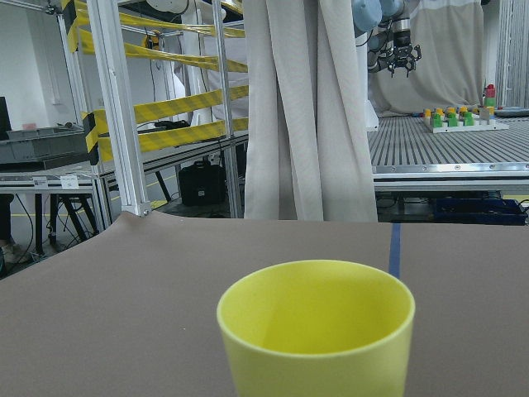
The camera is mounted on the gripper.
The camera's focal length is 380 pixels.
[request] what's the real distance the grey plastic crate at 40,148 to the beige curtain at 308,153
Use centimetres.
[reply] Around 119.7 cm.
